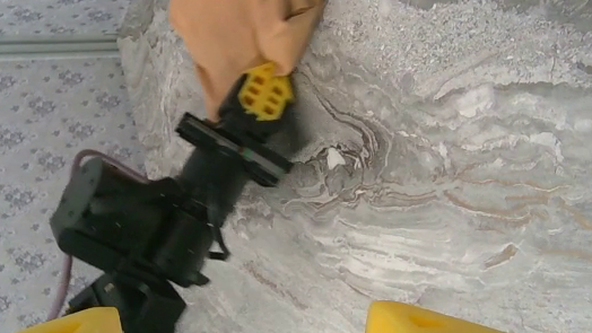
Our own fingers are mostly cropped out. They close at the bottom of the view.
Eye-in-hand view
Determine the vertical component, in the gripper camera image, of the tan cloth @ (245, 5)'s offset from the gripper's pointing line. Report lengths in m. Answer: Up: 0.028 metres
If the hand keeps moving straight where it points, how far until the fingertips are level with the tan cloth (m)? Answer: About 0.340 metres
The gripper needs to line up with the tan cloth; what side-to-side move does that take (m)? Answer: Right: 0.006 metres
